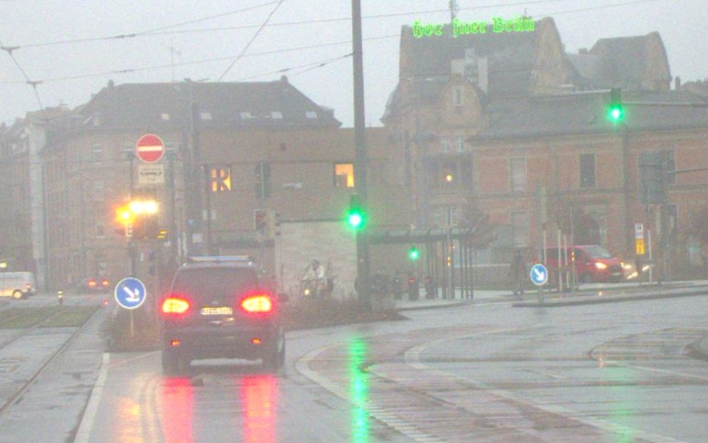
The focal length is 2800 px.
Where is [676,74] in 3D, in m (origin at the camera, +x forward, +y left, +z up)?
(41.21, -4.74, 2.15)

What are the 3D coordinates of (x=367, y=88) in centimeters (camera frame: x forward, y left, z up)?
(5965, -29, 279)

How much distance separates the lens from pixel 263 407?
181 feet

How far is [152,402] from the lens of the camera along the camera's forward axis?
181 feet

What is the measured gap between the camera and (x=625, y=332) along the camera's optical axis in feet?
136

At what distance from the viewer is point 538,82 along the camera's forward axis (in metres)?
41.3

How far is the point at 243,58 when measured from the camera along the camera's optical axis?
59.6m

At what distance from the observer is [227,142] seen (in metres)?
59.6

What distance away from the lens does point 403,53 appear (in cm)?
5949

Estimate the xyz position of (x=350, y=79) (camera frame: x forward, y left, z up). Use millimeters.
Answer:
(55248, 66, 2775)

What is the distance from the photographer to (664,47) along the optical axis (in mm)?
41287

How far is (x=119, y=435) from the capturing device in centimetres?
5505
